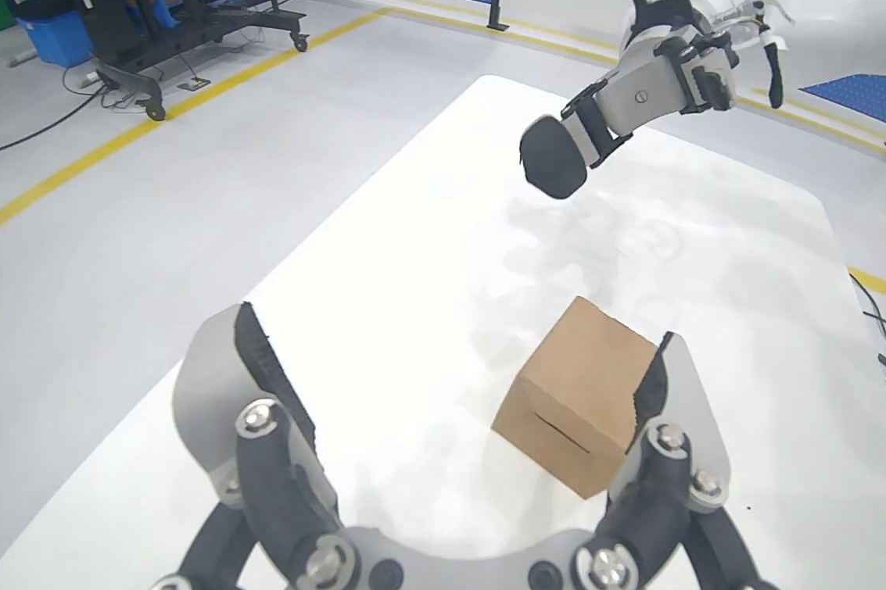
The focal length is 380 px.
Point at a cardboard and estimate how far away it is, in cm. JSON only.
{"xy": [565, 411], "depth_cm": 20.5}
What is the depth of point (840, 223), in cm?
167.7
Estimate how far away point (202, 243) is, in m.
1.147
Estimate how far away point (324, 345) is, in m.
0.291
